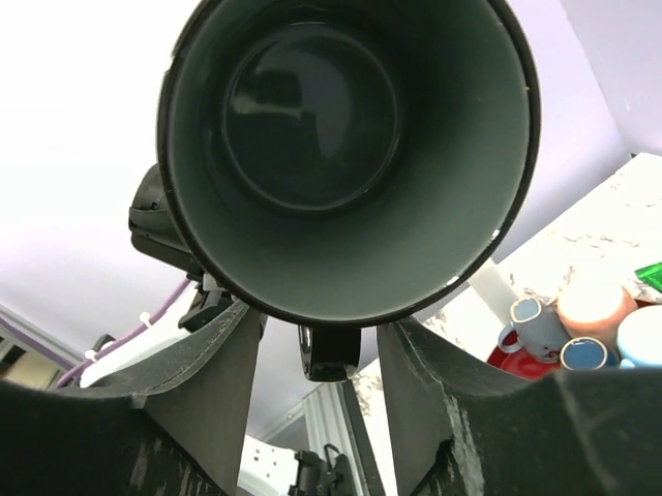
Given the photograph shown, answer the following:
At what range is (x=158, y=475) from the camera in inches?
2.63

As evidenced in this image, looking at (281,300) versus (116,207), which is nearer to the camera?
(281,300)

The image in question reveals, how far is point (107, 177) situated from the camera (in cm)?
64.6

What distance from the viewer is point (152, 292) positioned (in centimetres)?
73.8

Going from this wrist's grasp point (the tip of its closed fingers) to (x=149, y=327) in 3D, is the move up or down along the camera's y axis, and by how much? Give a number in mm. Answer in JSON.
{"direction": "down", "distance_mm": 57}

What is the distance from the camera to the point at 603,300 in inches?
19.61

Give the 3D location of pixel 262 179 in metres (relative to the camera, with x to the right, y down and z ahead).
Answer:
(-0.026, -0.026, 0.147)

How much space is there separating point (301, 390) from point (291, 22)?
866mm

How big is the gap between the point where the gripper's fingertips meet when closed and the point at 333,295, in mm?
38

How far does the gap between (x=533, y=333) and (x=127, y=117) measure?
67.5cm

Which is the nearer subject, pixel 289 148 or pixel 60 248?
pixel 289 148

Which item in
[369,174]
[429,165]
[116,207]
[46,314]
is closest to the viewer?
[429,165]

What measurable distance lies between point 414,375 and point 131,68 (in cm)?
67.0

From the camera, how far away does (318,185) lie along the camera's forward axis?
0.15 metres

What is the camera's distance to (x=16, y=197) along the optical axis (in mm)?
632

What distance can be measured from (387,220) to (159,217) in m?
0.21

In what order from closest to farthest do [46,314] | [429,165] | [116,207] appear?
[429,165] < [116,207] < [46,314]

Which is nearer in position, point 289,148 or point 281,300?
point 281,300

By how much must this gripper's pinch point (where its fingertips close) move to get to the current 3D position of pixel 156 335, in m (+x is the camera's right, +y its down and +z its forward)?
(-0.161, 0.061, 0.233)

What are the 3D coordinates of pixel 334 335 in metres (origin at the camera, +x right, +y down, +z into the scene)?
(0.000, 0.026, 0.127)

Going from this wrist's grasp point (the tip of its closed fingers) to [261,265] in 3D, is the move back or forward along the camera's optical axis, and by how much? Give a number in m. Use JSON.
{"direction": "back", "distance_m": 0.036}

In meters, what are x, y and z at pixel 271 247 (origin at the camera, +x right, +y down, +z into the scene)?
(-0.019, -0.001, 0.126)

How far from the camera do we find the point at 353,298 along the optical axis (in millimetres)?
112

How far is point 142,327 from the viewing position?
410mm

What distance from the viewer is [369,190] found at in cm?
15.2

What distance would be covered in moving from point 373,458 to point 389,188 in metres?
0.66

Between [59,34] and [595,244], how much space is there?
0.88 m
